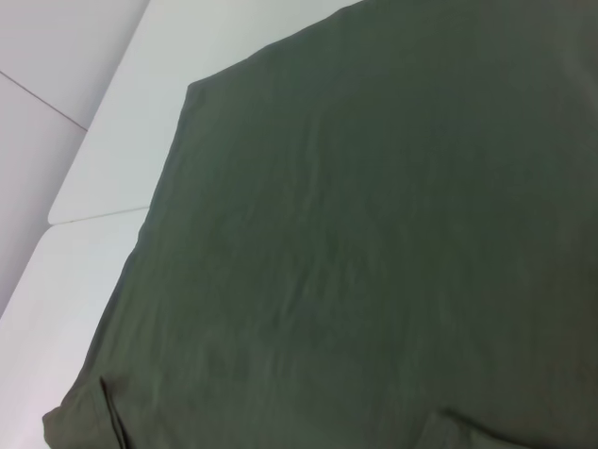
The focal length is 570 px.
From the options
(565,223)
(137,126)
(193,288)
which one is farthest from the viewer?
(137,126)

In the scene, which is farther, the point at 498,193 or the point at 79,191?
the point at 79,191

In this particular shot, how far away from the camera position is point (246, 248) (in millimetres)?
507

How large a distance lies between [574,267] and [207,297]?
12.07 inches

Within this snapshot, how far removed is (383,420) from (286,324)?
4.52 inches

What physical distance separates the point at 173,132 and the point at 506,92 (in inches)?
17.37

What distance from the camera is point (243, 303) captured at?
47.3cm

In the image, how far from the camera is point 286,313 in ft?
1.43

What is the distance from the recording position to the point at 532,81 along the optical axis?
394 millimetres

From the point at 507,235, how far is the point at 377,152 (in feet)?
0.47

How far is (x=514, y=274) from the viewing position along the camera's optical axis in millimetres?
333

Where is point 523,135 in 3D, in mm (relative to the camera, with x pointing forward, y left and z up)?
(376, -148, 59)

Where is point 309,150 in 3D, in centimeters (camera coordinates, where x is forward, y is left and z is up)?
(52.0, -1.0, 6.8)

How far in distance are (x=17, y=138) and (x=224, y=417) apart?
649 mm

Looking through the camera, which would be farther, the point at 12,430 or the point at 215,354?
the point at 12,430

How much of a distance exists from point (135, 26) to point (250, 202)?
0.63 m

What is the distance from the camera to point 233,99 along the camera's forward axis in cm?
66.2

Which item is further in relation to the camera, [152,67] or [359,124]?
[152,67]

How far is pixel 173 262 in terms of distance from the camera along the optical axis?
573mm

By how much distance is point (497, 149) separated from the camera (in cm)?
38.5

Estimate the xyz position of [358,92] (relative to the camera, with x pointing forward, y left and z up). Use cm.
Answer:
(51.4, -5.4, 11.8)

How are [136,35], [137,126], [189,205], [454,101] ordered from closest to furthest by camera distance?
[454,101] < [189,205] < [137,126] < [136,35]

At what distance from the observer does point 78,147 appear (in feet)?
3.12
